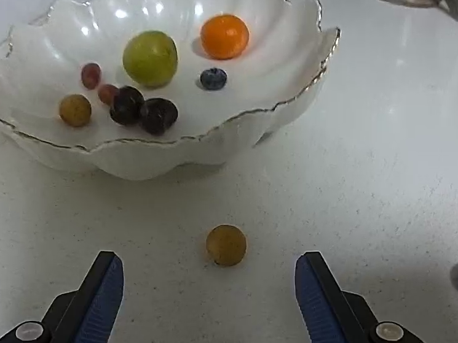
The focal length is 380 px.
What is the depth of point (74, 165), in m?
0.22
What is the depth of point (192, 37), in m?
0.37
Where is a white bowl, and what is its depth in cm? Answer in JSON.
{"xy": [274, 114], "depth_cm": 20.8}
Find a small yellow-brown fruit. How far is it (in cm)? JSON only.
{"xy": [226, 245], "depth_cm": 20.0}
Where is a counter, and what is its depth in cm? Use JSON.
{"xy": [397, 126], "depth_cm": 28.0}
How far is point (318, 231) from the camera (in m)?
0.22
